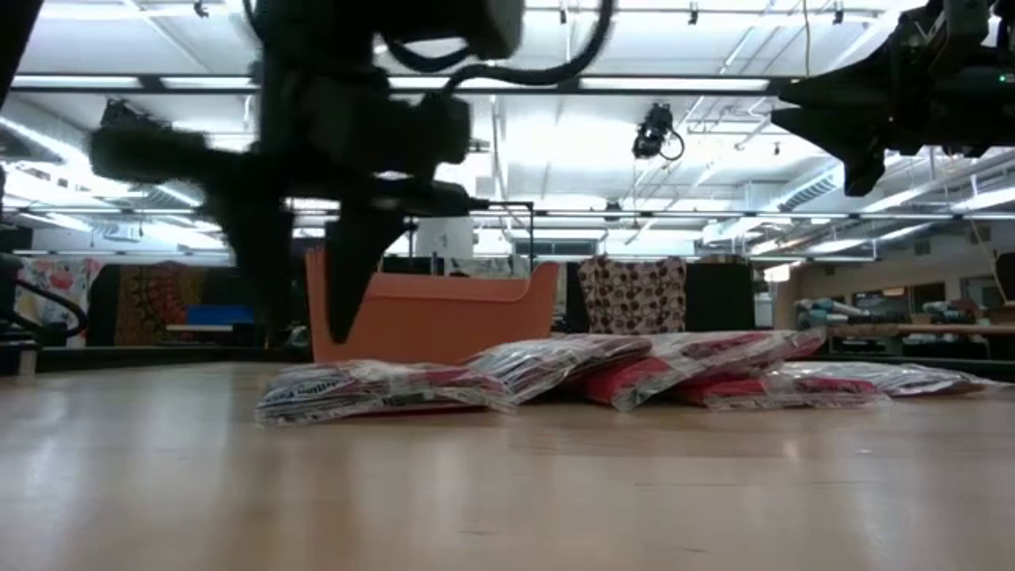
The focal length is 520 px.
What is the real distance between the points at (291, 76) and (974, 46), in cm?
38.1
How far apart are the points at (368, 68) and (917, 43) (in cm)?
41.2
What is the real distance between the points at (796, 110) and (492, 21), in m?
0.32
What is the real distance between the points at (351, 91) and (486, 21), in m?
0.07
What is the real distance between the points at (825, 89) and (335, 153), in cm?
36.5
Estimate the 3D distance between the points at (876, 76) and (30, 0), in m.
0.61
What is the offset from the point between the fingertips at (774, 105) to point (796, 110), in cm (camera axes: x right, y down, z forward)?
2.3, 0.1, 0.9
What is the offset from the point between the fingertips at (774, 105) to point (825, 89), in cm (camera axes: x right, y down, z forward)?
2.0, 0.0, -3.4
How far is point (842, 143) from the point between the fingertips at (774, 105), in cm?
6.2
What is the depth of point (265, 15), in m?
0.24
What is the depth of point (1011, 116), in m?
0.35
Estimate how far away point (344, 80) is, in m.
0.25
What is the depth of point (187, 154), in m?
0.20
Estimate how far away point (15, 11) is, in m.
0.36
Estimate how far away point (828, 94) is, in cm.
38.3
